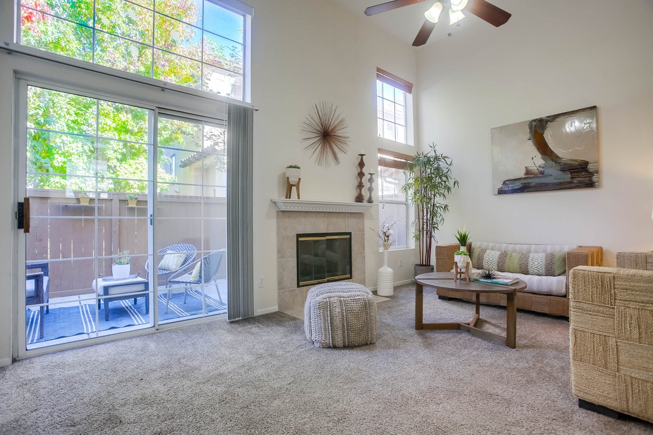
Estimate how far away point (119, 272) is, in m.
2.89
